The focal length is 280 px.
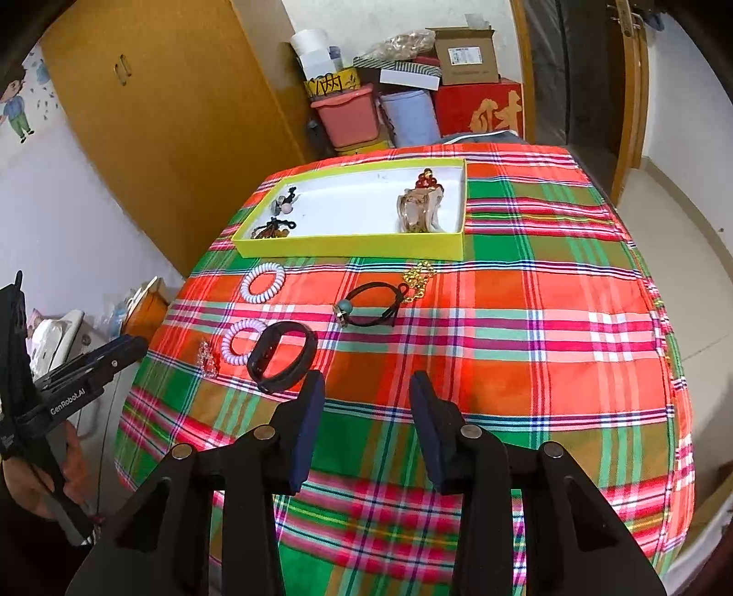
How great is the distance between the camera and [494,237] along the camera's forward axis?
0.833 feet

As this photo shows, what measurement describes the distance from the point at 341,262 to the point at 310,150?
72.5cm

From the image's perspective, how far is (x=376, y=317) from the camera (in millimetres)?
236

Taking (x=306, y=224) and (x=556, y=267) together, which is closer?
(x=556, y=267)

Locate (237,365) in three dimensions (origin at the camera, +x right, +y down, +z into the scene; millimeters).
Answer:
(-119, 53, 242)

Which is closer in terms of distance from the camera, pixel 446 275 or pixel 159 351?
pixel 446 275

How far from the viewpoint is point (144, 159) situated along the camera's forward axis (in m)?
0.65

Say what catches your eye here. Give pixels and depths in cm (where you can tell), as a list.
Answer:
- yellow-green tray (348, 245): 27.5 cm
- gold chain (418, 280)
- plaid cloth (527, 321): 19.4 cm
- bead (369, 305): 24.6 cm
- black wristband (283, 352): 24.0 cm

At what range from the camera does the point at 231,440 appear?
0.20m

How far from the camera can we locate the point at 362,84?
0.79 meters

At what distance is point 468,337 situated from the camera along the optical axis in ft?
0.66

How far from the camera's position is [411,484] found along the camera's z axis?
0.498 ft

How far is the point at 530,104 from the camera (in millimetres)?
871

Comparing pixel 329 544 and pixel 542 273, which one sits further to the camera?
pixel 542 273

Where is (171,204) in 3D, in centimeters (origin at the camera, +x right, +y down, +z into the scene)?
(-73.3, -39.2, 83.2)

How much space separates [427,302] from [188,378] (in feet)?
0.84

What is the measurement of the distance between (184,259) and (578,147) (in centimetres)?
234.2

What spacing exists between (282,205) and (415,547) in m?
0.42
